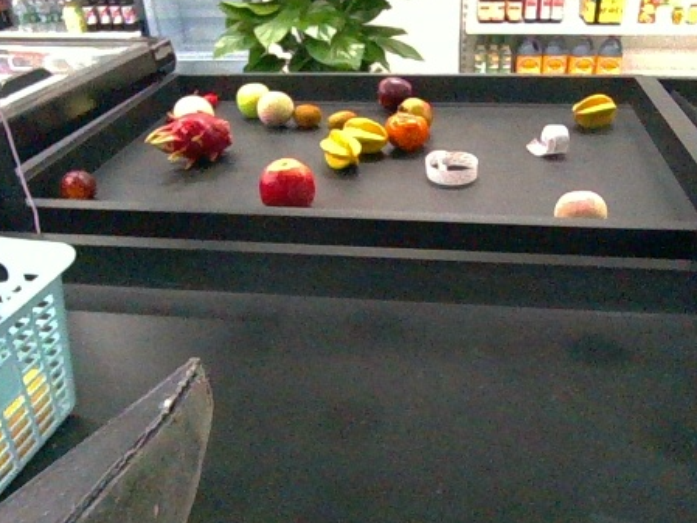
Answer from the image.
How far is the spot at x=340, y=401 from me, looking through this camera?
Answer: 68.6 centimeters
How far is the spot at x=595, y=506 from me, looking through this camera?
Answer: 54.9 centimeters
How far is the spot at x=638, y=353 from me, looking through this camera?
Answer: 70.4 centimeters
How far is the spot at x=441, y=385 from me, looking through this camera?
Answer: 69.3 centimeters
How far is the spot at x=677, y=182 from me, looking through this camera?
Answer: 104.7 centimeters
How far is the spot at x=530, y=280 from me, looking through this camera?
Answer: 77.5 centimeters
